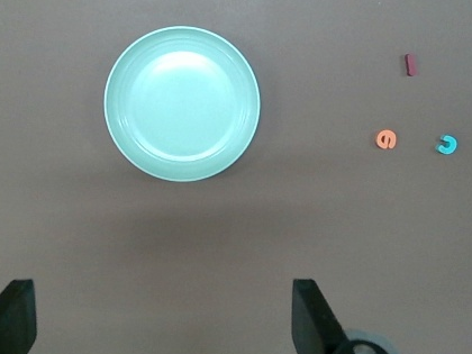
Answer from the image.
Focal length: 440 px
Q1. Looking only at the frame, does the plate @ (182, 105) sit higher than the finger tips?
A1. Yes.

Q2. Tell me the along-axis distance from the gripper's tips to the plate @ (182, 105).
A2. About 0.417 metres.

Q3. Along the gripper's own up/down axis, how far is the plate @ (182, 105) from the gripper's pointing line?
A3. 0.051 metres up.

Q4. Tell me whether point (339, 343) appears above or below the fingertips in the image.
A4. Below.

